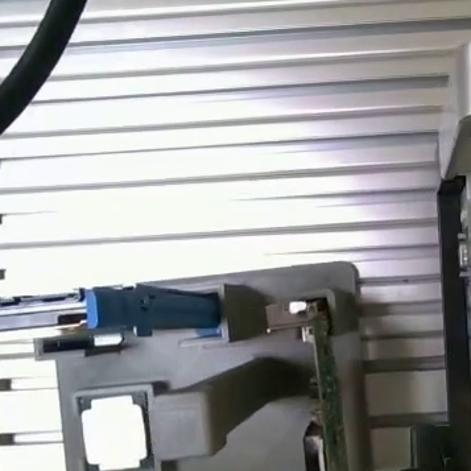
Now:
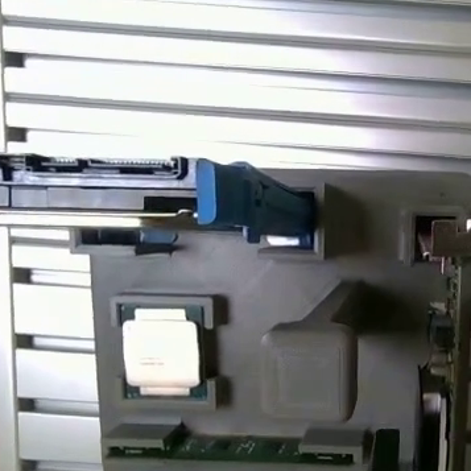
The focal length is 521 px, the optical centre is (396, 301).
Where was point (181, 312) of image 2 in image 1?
[129, 398]
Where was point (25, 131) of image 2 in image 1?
[3, 271]
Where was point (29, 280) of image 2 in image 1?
[9, 388]
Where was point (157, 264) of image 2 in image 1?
[109, 362]
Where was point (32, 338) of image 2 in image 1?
[12, 436]
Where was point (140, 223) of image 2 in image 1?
[60, 333]
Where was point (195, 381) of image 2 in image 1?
[144, 455]
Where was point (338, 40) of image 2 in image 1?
[234, 175]
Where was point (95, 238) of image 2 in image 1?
[55, 346]
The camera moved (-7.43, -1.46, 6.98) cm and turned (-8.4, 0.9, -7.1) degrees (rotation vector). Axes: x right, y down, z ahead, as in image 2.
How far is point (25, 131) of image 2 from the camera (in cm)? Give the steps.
Same point in image 1: (3, 271)
Lens distortion: too large to triangulate
Depth ≈ 29.3 cm
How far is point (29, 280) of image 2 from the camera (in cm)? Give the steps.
Same point in image 1: (9, 388)
Lens distortion: too large to triangulate
Depth ≈ 30.1 cm
